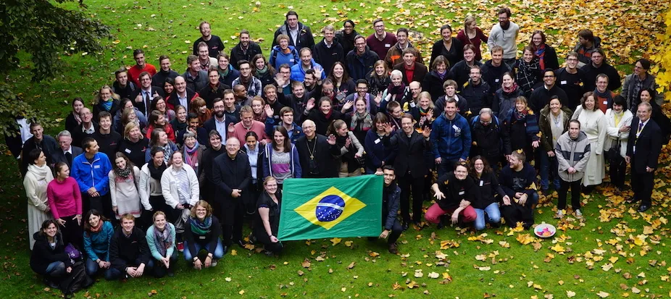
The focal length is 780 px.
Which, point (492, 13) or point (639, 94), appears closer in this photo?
point (639, 94)

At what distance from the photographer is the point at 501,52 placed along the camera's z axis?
15.6 meters

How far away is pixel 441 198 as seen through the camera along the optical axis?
13805 millimetres

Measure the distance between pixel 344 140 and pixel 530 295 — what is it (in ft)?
13.8

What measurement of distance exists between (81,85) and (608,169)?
12.8 m

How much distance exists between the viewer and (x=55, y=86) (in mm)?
19703

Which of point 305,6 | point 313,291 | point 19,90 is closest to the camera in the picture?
point 313,291

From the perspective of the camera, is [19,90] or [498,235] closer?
[498,235]

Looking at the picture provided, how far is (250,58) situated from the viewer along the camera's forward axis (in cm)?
1711

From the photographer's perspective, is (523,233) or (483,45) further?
(483,45)

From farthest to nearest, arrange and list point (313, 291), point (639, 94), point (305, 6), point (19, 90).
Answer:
point (305, 6) > point (19, 90) > point (639, 94) > point (313, 291)

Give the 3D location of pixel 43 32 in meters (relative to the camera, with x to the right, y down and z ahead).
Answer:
(-5.58, -2.24, 14.93)

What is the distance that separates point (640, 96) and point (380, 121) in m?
4.96

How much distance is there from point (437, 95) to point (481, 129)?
179 centimetres

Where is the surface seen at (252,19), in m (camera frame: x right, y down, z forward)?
(-2.47, -3.88, 23.30)

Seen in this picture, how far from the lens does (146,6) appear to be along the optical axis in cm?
2450

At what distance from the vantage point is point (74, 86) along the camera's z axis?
19.8 meters

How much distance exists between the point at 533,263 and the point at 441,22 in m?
10.9

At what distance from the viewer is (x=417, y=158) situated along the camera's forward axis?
1384 centimetres

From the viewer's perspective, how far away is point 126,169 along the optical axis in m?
13.2

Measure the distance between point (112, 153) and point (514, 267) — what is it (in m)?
7.21

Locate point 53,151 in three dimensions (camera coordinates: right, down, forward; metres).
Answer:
(-4.98, 0.04, 13.80)

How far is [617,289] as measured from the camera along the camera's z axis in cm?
1194
